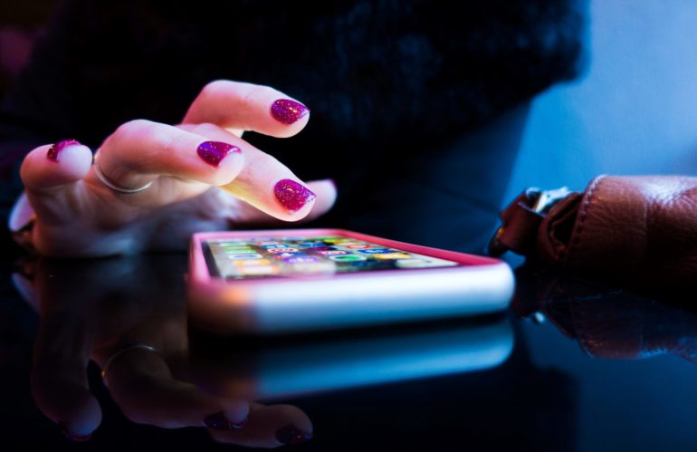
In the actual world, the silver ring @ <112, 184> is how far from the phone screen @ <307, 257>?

I'd say 84 mm.

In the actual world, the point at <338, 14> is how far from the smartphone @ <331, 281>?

I'd say 188 mm.

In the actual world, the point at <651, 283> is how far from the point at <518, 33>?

I'd say 148 mm.

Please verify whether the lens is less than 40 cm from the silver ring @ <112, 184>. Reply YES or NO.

YES.

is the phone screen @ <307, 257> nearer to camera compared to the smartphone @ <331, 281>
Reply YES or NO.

NO.

